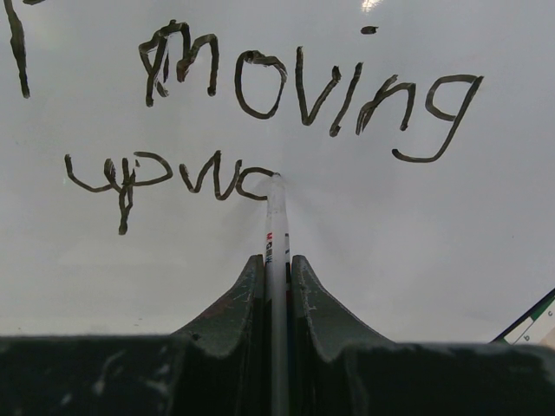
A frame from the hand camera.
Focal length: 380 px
Depth comparison of pixel 408,315 and pixel 181,345: the farther is pixel 408,315.
The estimated distance from pixel 296,94 to pixel 408,315 is 19.7 cm.
The camera's distance to pixel 430,295 comes out to 25.8 cm.
Ranking pixel 349,142 and pixel 494,289 by depth, the farther comes out as pixel 494,289.
